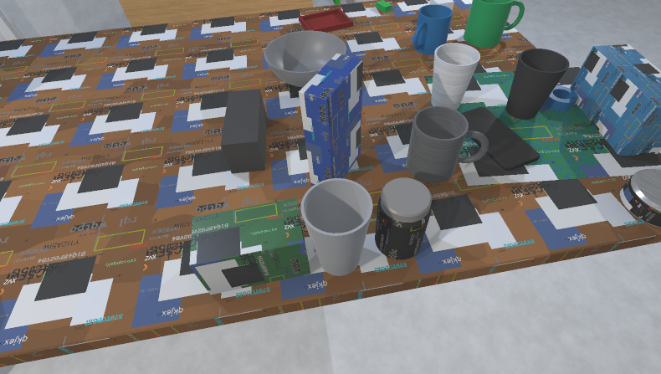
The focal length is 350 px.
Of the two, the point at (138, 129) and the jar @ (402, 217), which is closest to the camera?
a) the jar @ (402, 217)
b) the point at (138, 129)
a) the jar @ (402, 217)
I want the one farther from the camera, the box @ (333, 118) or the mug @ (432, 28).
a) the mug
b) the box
a) the mug
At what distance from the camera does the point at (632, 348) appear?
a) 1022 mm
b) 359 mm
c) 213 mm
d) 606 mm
a) 1022 mm
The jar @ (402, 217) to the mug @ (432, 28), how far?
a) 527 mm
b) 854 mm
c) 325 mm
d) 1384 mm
a) 527 mm
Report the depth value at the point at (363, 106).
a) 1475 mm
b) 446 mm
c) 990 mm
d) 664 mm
d) 664 mm
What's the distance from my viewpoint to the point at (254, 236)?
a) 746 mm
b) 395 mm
b) 395 mm
